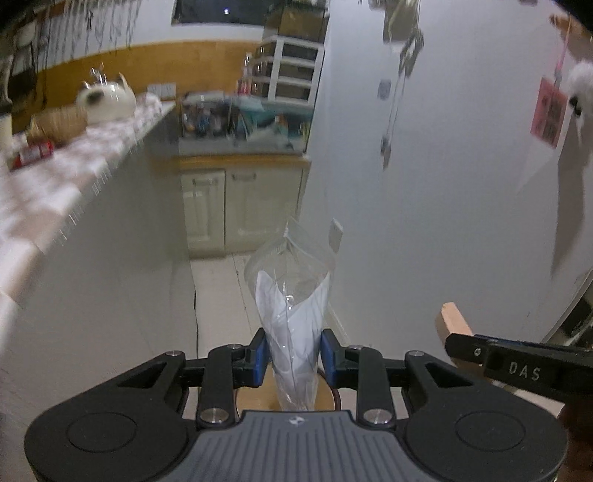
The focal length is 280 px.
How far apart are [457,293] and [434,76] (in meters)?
0.493

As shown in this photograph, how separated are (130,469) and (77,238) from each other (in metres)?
0.182

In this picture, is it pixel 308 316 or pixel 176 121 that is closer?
pixel 308 316

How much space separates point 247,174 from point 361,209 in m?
0.541

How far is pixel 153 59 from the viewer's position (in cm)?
103.6

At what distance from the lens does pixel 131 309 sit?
0.279 m

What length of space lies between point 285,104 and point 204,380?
46.11 inches

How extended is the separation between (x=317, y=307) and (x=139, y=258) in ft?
1.025

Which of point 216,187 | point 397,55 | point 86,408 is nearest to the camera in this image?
point 86,408

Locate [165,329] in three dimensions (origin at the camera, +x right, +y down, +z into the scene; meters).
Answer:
(-0.250, 0.112, 0.482)

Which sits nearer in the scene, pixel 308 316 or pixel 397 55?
pixel 308 316

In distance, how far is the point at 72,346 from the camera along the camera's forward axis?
127 mm

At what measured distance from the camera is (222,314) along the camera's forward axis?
106.6cm

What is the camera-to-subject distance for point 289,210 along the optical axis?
1.304 metres

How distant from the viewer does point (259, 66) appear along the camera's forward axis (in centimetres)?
95.4

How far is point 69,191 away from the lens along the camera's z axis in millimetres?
159

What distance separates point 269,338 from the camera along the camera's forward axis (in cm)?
12.6

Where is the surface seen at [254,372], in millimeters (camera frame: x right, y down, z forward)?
(-16, 39, 99)

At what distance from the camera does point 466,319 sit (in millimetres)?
488

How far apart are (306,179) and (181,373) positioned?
48.00 inches

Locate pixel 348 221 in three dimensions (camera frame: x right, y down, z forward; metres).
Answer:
(0.176, -0.167, 0.917)

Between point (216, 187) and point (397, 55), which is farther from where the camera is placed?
point (216, 187)

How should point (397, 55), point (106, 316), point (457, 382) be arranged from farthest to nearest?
point (397, 55)
point (106, 316)
point (457, 382)
